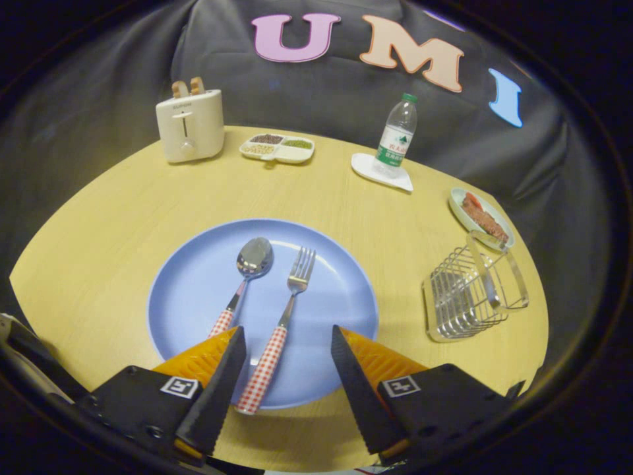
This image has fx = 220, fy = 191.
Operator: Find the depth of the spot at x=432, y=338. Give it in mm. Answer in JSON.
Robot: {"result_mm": 202}
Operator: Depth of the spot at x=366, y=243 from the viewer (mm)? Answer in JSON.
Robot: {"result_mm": 294}
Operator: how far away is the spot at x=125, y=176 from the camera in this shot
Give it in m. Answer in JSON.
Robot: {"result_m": 0.318}
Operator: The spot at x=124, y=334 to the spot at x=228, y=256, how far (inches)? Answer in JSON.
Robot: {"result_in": 6.5}
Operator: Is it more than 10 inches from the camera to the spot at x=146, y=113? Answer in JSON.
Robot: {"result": true}
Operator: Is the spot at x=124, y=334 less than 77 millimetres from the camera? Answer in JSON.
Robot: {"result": false}
